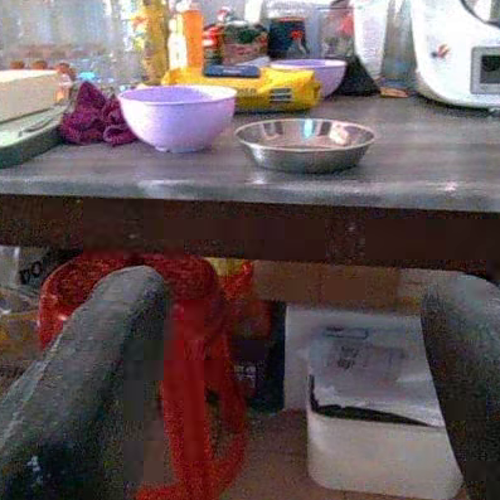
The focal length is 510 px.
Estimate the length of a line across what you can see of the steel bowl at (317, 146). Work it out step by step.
True size: about 12.4 cm
Opposite edges: (244, 146), (368, 146)
Size in the image = 368 - 244 = 124 px
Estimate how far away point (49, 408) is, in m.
0.06
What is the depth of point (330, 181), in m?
0.50
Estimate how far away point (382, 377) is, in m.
0.93
